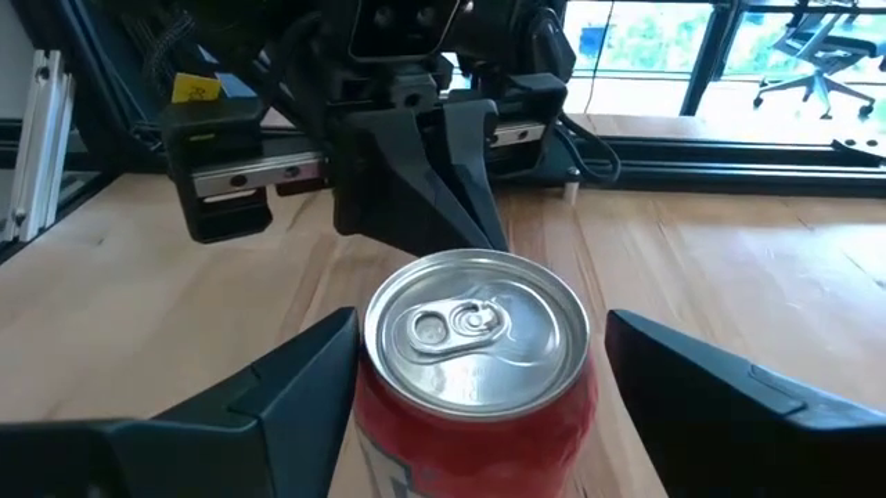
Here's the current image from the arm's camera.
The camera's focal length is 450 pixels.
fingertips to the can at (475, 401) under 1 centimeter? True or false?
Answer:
false
